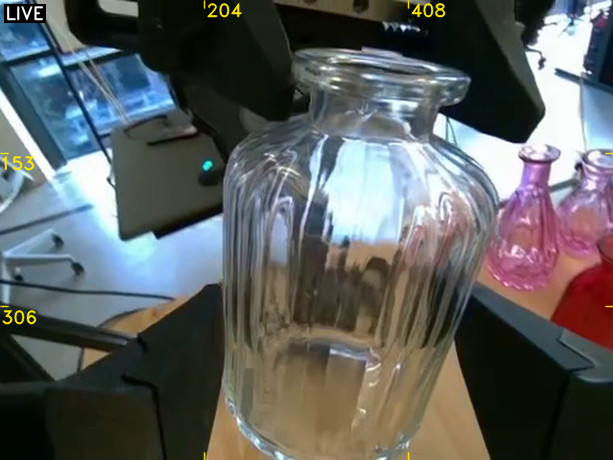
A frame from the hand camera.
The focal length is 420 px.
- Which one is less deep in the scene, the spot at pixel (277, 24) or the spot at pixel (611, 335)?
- The spot at pixel (277, 24)
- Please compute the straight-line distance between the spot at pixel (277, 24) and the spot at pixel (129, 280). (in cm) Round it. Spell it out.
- Two hundred twenty-two centimetres
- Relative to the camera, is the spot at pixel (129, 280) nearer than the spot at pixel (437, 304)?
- No
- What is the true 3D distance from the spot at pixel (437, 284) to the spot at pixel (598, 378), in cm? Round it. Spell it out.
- Three centimetres
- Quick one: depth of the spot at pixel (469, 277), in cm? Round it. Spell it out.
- Eight centimetres
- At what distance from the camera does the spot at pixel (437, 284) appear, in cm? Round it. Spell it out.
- Eight centimetres
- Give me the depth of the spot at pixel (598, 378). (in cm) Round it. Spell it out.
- Six centimetres
